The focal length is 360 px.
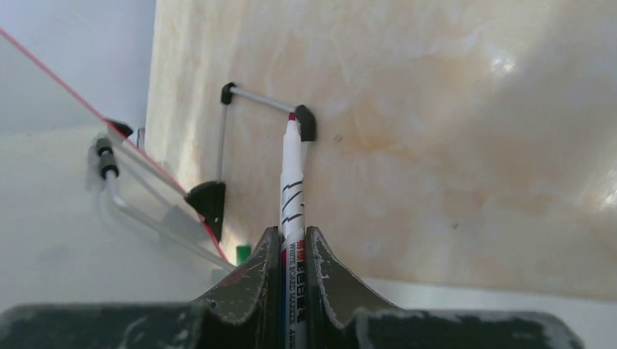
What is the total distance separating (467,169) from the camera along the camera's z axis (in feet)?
0.456

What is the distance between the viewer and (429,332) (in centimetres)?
3.2

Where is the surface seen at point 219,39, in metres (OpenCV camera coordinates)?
(-0.090, -0.137, 0.364)

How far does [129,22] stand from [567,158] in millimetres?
741

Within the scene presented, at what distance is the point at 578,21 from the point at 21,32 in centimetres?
78.1

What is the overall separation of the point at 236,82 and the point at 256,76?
4.2 centimetres

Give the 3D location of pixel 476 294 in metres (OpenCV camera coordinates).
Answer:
(0.065, 0.046, 0.136)

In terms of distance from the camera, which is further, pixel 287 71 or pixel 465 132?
pixel 287 71

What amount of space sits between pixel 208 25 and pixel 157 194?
198 mm

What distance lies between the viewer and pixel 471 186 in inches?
5.42

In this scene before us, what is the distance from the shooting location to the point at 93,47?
66.5 centimetres

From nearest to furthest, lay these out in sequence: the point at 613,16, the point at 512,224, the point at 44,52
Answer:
the point at 613,16
the point at 512,224
the point at 44,52

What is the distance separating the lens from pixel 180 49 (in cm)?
49.4

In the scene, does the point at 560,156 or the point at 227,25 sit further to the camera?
the point at 227,25

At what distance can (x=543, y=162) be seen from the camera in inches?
4.56

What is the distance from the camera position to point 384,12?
17.2cm

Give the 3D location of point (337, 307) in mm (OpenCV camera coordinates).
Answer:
(6, 26, 69)

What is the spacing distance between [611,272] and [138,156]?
343 mm

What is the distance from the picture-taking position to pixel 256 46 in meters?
0.293

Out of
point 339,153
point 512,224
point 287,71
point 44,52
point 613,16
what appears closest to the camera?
point 613,16

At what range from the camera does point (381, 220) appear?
179 mm

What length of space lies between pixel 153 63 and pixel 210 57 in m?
0.335

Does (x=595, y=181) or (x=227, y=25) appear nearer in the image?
(x=595, y=181)
